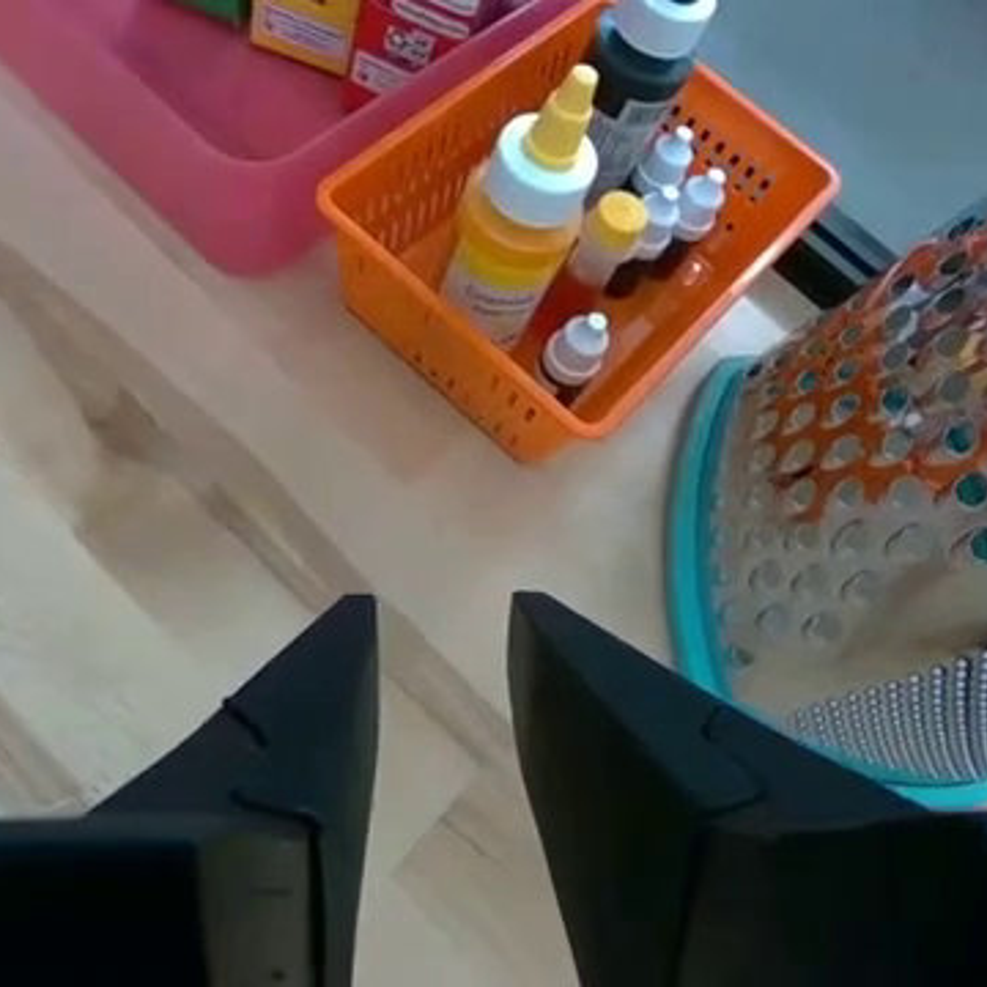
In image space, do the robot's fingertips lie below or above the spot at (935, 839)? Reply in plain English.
In the photo, the robot's fingertips are above the spot at (935, 839).
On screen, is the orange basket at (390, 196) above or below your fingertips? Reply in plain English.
In the camera image, the orange basket at (390, 196) is above the fingertips.
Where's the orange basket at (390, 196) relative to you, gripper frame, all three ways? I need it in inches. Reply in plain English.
In the tool frame, the orange basket is offset from the fingertips by 0.3 inches left, 1.7 inches up and 8.4 inches forward.
